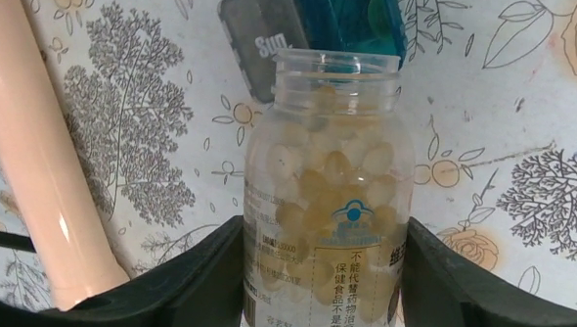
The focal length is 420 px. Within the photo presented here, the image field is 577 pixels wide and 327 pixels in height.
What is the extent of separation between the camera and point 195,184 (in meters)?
0.224

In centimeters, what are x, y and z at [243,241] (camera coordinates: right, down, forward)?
(-1.3, 2.3, 12.8)

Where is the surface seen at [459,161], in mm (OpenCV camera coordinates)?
(68, -1, 162)

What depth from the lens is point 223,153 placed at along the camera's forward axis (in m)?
0.206

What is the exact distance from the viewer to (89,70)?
0.213 m

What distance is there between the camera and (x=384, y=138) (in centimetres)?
10.6

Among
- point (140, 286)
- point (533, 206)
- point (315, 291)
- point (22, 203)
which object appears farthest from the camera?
point (22, 203)

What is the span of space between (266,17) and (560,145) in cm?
11.4

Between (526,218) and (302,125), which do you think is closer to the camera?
(302,125)

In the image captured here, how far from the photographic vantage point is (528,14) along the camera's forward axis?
129 mm

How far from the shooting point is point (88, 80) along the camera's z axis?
216mm

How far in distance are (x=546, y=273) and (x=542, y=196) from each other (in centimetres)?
4.0

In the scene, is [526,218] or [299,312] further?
[526,218]

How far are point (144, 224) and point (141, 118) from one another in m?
0.072

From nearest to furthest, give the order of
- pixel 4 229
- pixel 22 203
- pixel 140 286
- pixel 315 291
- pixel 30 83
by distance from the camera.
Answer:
1. pixel 140 286
2. pixel 315 291
3. pixel 30 83
4. pixel 22 203
5. pixel 4 229

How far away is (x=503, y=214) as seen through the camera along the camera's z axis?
0.543 ft

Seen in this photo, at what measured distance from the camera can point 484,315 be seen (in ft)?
0.208

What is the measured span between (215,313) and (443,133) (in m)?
0.108

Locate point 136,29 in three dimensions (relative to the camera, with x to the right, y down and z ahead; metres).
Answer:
(-0.066, -0.058, 0.191)

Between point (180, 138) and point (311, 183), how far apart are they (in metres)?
0.124

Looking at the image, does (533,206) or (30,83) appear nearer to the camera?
(533,206)

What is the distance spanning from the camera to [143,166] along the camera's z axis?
0.760 ft

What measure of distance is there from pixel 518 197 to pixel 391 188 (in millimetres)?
83
